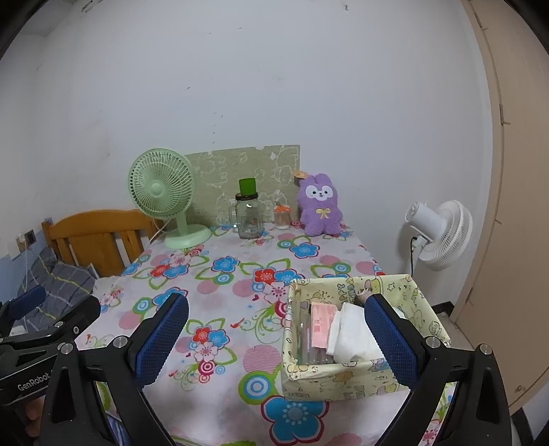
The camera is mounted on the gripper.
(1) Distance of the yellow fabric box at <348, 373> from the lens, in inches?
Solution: I'd estimate 6.6 inches.
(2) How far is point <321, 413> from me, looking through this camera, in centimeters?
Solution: 18.9 centimeters or so.
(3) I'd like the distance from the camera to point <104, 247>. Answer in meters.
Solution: Looks like 0.821 meters.
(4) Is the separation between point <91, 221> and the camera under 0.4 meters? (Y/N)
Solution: N
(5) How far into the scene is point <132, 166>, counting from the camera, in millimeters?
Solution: Estimated at 527 millimeters.
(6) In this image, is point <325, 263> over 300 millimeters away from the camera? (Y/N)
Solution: Y
